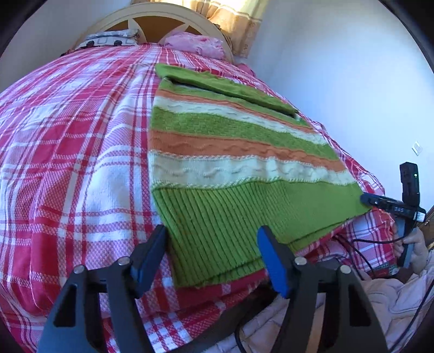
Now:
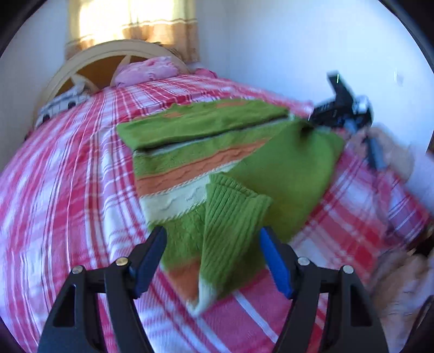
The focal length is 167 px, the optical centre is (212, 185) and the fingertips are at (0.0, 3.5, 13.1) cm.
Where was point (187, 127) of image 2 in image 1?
[210, 83]
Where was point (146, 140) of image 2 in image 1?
[176, 75]
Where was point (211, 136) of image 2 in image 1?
[226, 94]
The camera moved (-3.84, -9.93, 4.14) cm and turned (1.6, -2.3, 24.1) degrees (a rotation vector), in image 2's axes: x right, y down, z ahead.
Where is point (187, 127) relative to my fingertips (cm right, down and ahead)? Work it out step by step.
In image 1: (210, 83)
Lens distortion: too large to triangulate
Estimated depth ~ 30.4 cm
Right of the camera ~ -4.9 cm
Down from the camera ~ -11.1 cm
Offset = (right, down, depth) - fingertips = (-4.9, -11.1, 30.4) - (0.0, 3.5, 13.1) = (-4.9, -14.6, 17.3) cm
Would the fingertips close on that exact spot? no
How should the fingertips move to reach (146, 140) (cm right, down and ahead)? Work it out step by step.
In image 1: (176, 75)
Lens distortion: too large to triangulate
Estimated depth ~ 26.1 cm
Right of the camera ~ -11.2 cm
Down from the camera ~ -7.7 cm
Offset = (right, down, depth) - fingertips = (-11.2, -7.7, 26.1) - (0.0, 3.5, 13.1) = (-11.2, -11.2, 13.0) cm
Would the fingertips close on that exact spot? no
